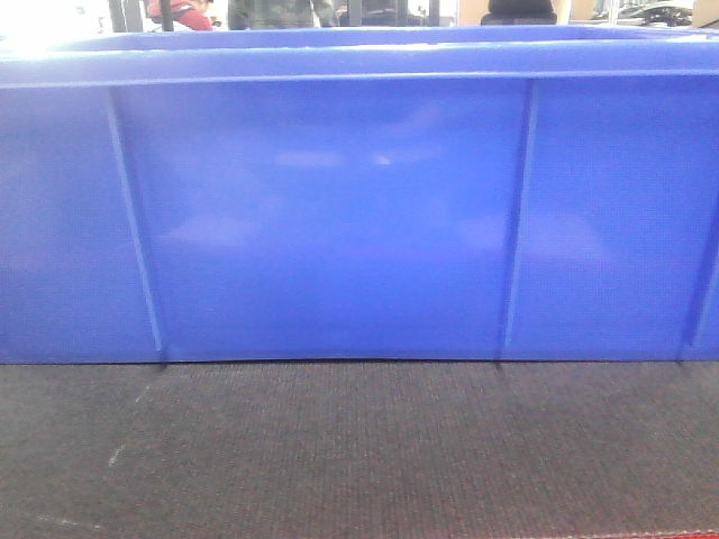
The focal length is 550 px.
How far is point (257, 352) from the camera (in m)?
0.320
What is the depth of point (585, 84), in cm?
25.6
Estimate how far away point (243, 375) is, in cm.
31.7
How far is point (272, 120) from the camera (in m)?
0.261
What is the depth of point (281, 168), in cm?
27.0
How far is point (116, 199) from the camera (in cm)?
28.3
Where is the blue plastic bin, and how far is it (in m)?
(445, 193), 0.274 m
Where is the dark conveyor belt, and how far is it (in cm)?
(182, 447), 26.3 cm
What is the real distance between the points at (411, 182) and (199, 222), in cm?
11.0
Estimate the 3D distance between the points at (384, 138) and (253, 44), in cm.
35.7
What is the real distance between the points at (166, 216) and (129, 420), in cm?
10.6
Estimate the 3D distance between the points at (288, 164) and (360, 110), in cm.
4.3
